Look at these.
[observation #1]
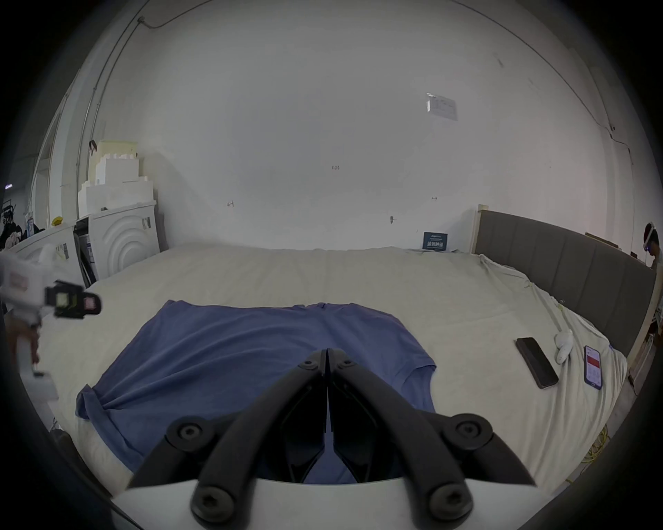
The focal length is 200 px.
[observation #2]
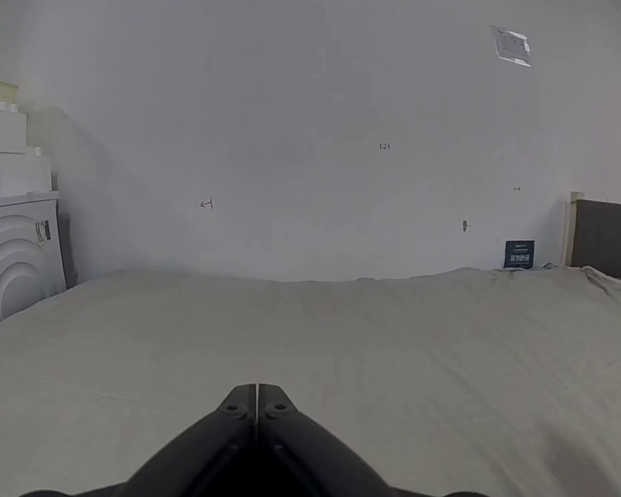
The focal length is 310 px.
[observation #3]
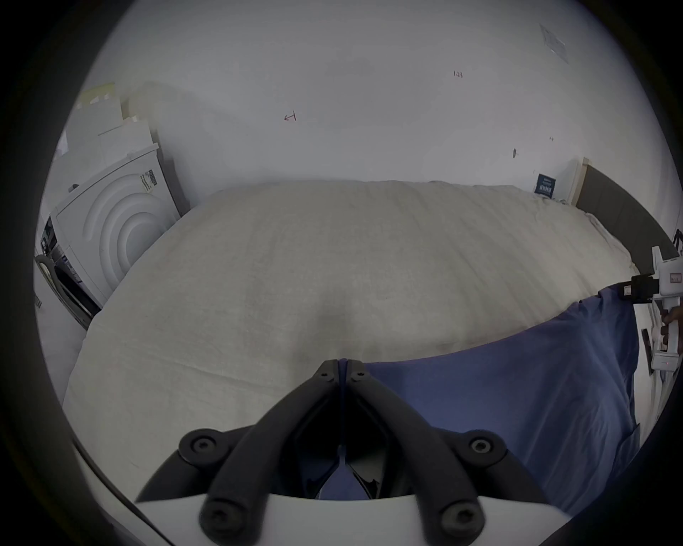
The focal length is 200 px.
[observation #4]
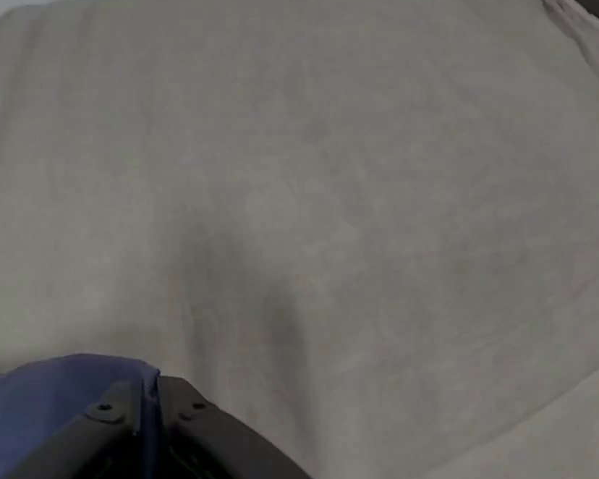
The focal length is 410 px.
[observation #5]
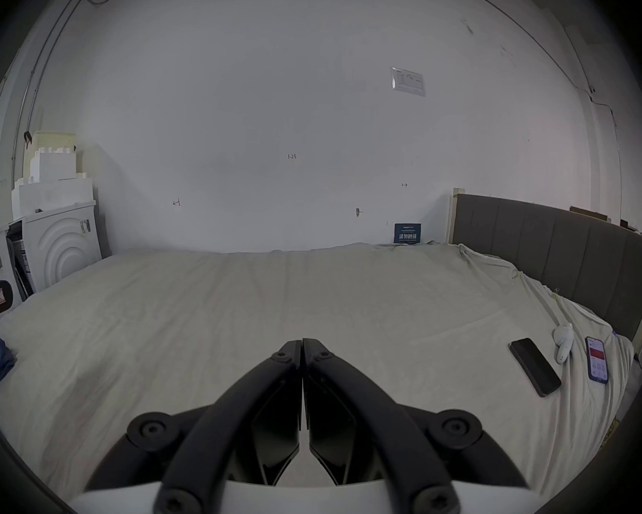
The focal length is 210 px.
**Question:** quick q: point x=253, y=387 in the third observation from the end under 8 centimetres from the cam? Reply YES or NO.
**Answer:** NO.

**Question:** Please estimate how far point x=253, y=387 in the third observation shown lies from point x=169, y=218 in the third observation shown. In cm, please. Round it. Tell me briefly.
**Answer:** About 90 centimetres apart.

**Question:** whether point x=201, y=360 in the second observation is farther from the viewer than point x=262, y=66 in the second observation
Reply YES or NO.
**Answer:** NO.

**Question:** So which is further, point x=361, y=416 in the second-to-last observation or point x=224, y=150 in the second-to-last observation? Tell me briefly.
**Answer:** Point x=224, y=150 in the second-to-last observation, by depth.

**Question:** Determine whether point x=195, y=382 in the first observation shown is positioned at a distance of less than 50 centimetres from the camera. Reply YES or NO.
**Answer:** YES.

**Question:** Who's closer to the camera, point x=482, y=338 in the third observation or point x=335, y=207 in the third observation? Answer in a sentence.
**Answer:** Point x=482, y=338 in the third observation is the nearer one.

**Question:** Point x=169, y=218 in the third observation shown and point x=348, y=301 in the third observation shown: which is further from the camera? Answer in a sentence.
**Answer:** Point x=169, y=218 in the third observation shown, it's more distant.

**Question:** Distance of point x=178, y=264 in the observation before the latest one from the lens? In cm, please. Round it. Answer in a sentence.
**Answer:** It's about 23 centimetres away.

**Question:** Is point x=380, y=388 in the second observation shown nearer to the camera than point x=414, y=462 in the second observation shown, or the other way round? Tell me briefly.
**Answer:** Going with point x=414, y=462 in the second observation shown.

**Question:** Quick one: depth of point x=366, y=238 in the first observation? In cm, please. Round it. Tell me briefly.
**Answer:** About 115 centimetres.

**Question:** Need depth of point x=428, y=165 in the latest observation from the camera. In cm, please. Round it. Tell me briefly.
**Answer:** Roughly 107 centimetres from the viewpoint.

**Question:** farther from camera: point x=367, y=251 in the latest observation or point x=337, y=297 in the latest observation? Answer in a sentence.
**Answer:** Point x=367, y=251 in the latest observation is further away.

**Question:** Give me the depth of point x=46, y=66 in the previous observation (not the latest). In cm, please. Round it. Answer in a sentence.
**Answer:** I'd say 36 centimetres.

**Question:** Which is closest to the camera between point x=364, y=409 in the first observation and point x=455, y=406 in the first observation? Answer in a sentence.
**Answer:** Point x=364, y=409 in the first observation is nearer the lens.

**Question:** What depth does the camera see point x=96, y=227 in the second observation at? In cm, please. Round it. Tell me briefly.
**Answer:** 105 centimetres.

